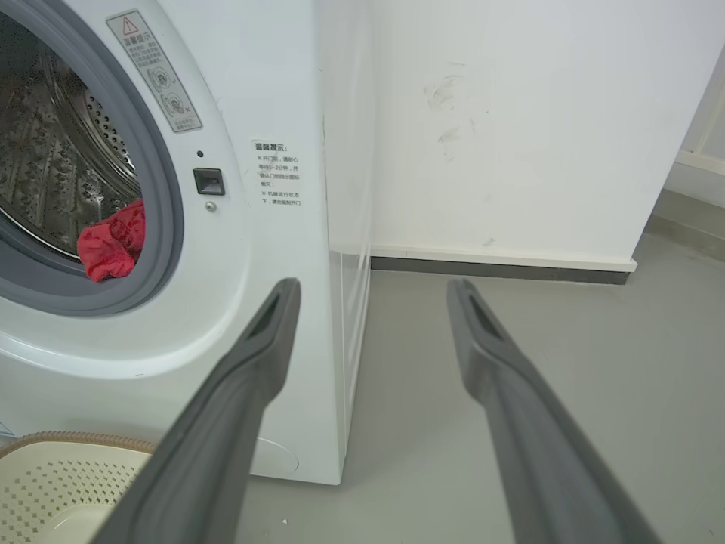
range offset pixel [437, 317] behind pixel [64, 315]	46cm.
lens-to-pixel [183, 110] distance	28cm.
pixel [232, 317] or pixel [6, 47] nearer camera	Pixel [232, 317].
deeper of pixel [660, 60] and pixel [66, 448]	Pixel [660, 60].
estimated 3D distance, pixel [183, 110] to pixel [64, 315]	31cm.
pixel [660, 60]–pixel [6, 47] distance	110cm.
